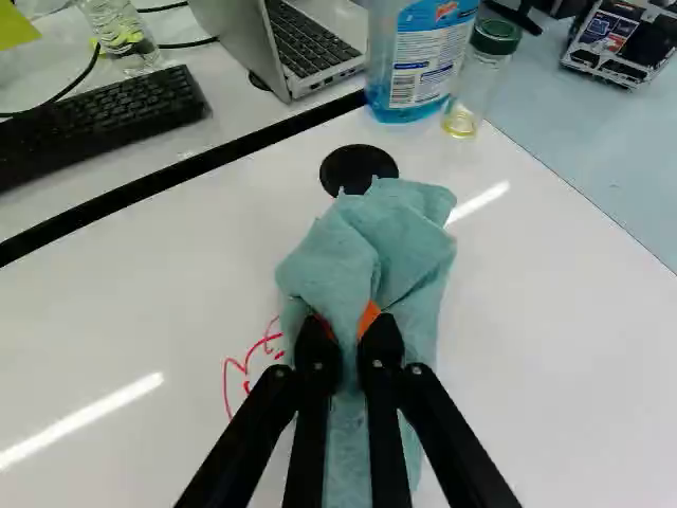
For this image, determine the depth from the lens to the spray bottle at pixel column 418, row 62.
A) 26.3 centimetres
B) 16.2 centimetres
A) 26.3 centimetres
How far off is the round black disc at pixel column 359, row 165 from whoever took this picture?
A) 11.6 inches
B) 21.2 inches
A) 11.6 inches
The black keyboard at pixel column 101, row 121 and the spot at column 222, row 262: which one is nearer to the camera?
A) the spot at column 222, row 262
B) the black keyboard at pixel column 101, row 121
A) the spot at column 222, row 262
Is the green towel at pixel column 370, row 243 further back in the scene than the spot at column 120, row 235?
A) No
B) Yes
A) No
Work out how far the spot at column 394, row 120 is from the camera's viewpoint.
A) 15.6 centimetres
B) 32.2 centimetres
B) 32.2 centimetres
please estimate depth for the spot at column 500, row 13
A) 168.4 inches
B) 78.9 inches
B) 78.9 inches
